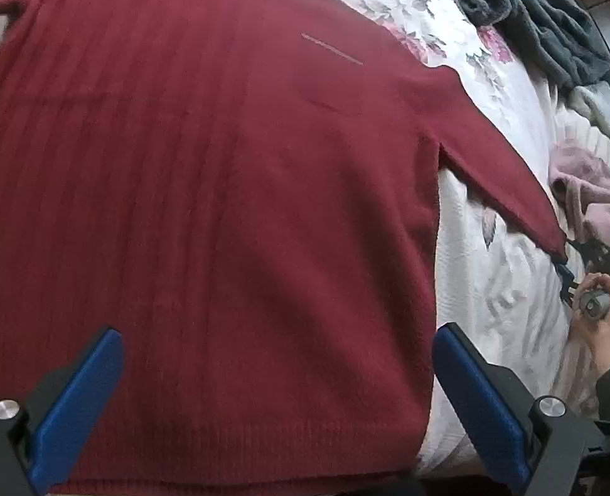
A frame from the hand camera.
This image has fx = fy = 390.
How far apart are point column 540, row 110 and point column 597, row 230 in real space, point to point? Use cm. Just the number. 29.0
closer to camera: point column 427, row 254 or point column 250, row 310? point column 250, row 310
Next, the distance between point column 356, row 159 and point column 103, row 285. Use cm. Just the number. 26.0
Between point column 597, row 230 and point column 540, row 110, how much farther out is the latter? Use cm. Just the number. 10.1
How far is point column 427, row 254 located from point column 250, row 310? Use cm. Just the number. 20.6
